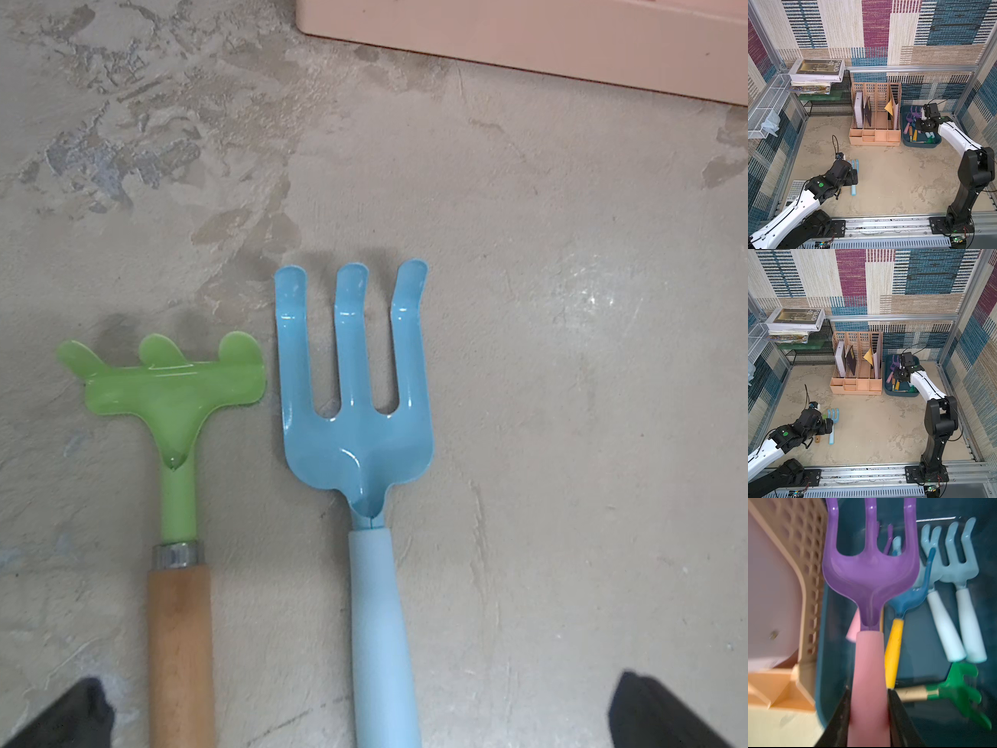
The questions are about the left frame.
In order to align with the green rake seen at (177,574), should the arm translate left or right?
The lateral correction needed for the green rake seen at (177,574) is to the left.
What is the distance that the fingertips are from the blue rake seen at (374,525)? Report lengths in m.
The gap between the jaw tips and the blue rake seen at (374,525) is about 0.108 metres.
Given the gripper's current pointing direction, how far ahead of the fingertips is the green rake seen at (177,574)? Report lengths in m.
The axial distance from the jaws to the green rake seen at (177,574) is 0.079 metres.
